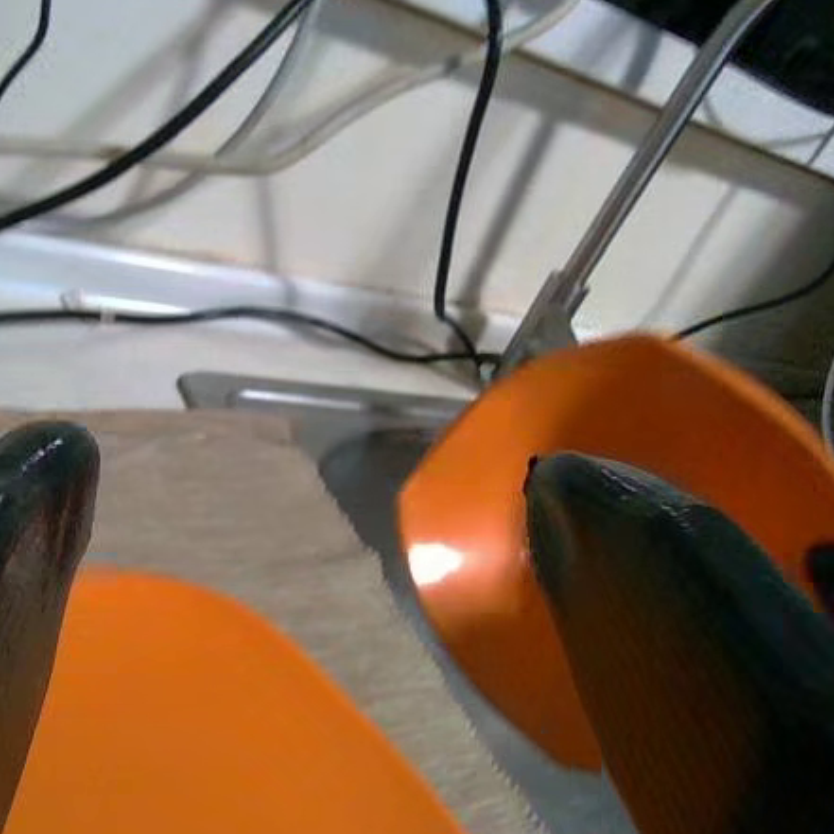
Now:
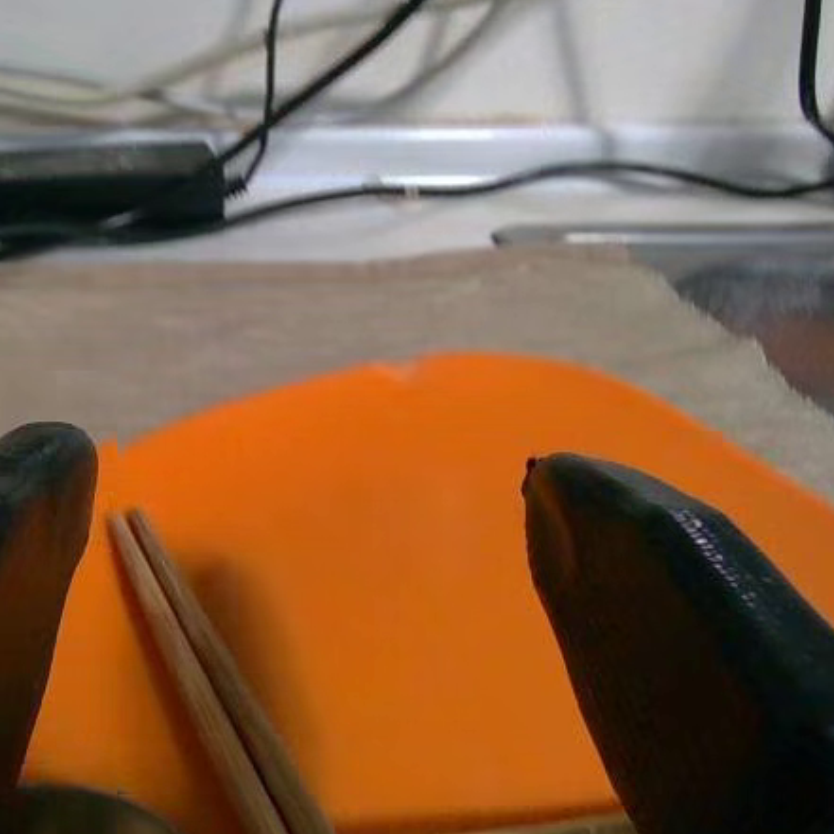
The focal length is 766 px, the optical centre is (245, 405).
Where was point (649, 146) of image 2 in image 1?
[323, 302]
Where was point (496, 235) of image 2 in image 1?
[181, 382]
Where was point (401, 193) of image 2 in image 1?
[97, 317]
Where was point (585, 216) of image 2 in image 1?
[263, 366]
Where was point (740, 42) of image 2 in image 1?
[400, 230]
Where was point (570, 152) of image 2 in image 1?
[258, 295]
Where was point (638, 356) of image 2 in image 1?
[285, 557]
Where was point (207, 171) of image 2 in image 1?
out of view
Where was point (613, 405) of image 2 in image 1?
[255, 634]
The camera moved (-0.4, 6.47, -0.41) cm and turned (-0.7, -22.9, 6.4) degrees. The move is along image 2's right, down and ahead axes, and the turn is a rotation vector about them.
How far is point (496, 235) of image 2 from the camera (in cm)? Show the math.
Match in image 1: (181, 382)
Lens distortion: small
With the camera's turn undone = (181, 382) rotated by (0.7, 22.9, -6.4) degrees = (492, 361)
Shift in y = 361 - 235 = 126 px
Pixels from centre = 361 - 405 = -44 px
Depth = (focal length * move down - pixels from centre * move ahead) / shift = (766 * 6.47 - (-44) * (-0.41)) / 126 = (4956.02 - 18.04) / 126 = 4937.98 / 126 = 39.2 cm
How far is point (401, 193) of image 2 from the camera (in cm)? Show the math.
Match in image 1: (97, 317)
Lens distortion: small
With the camera's turn undone = (97, 317) rotated by (0.7, 22.9, -6.4) degrees = (397, 307)
Shift in y = 307 - 193 = 114 px
Pixels from centre = 307 - 405 = -98 px
Depth = (focal length * move down - pixels from centre * move ahead) / shift = (766 * 6.47 - (-98) * (-0.41)) / 114 = (4956.02 - 40.18) / 114 = 4915.84 / 114 = 43.1 cm
